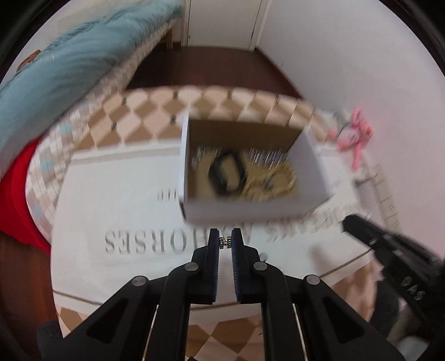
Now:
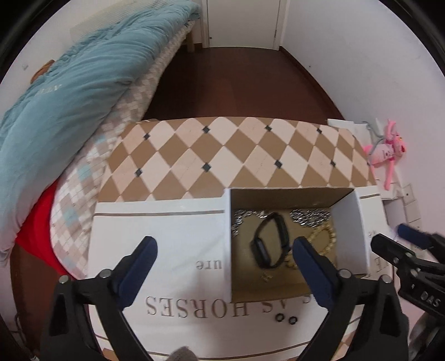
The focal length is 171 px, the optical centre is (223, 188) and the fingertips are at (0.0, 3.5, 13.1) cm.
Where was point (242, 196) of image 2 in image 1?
[199, 128]
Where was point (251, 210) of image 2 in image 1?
[208, 145]
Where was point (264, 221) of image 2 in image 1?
[223, 155]
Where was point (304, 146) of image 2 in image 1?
[264, 107]
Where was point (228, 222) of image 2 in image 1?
[185, 143]
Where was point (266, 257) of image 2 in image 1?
[222, 179]
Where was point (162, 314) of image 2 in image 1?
[119, 251]
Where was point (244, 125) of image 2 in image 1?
[209, 90]
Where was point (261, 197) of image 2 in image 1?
[218, 131]
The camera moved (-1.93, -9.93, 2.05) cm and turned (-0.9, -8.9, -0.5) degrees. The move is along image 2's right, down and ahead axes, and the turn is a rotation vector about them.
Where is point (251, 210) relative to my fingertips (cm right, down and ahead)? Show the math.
Same point in image 1: (208, 145)
Lens distortion: small
Corrected for the turn = (208, 145) rotated by (0.9, 8.9, 0.5) degrees = (235, 142)
Shift in y = 142 - 210 = -68 px
Pixels from centre = 142 - 188 = -46 px
Depth = (focal length * move down - pixels from centre * move ahead) / shift = (171 * (-9.93) - (-46) * 2.05) / (-68) = (-1698.03 - (-94.3)) / (-68) = -1603.73 / (-68) = 23.6 cm
Right of the camera = (x - centre x) * depth / focal length = (251 - 223) * 23.6 / 171 = 3.9 cm
Down from the camera = (y - centre y) * depth / focal length = (210 - 188) * 23.6 / 171 = 3.0 cm
From the fingertips = (right, down, depth) - fingertips = (3.9, 3.0, 23.6) - (0.0, 3.5, 13.1) = (3.9, -0.5, 10.5) cm
If I closed now, would that point be between the fingertips? no
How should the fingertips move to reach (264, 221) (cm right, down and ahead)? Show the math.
Same point in image 1: (223, 155)
Lens distortion: small
Corrected for the turn = (223, 155) rotated by (0.9, 8.9, 0.5) degrees = (250, 152)
Shift in y = 152 - 221 = -69 px
Pixels from centre = 152 - 188 = -36 px
Depth = (focal length * move down - pixels from centre * move ahead) / shift = (171 * (-9.93) - (-36) * 2.05) / (-69) = (-1698.03 - (-73.8)) / (-69) = -1624.23 / (-69) = 23.5 cm
Right of the camera ≈ 5.9 cm
Down from the camera ≈ 4.7 cm
From the fingertips = (right, down, depth) - fingertips = (5.9, 4.7, 23.5) - (0.0, 3.5, 13.1) = (5.9, 1.2, 10.4) cm
If I closed now, would that point be between the fingertips? no
